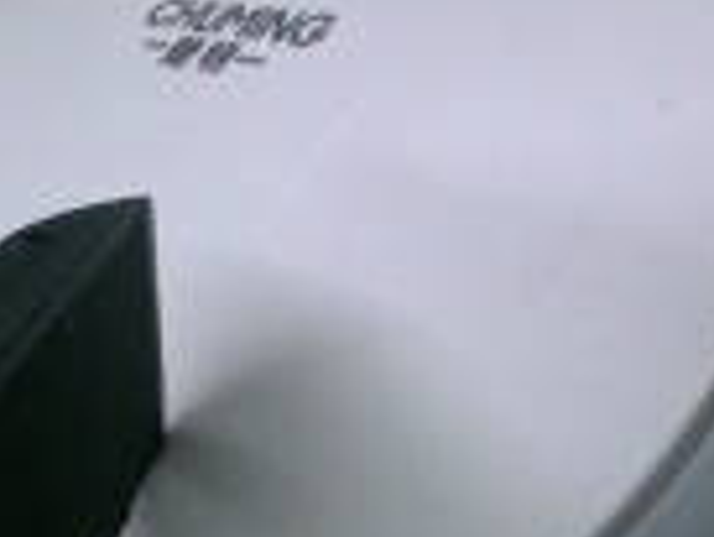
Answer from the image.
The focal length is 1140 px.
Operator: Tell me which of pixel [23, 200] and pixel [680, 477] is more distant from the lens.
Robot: pixel [23, 200]
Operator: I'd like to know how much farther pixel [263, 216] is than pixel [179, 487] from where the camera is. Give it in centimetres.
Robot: approximately 2.8 centimeters
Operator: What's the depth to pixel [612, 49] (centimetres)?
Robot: approximately 11.9 centimeters
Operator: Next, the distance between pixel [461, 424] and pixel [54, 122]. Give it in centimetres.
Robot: approximately 10.8 centimeters
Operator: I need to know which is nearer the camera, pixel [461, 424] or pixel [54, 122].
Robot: pixel [461, 424]
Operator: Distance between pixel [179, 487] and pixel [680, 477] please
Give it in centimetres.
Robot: approximately 4.1 centimeters
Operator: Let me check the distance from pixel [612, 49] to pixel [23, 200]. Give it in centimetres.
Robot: approximately 8.8 centimeters
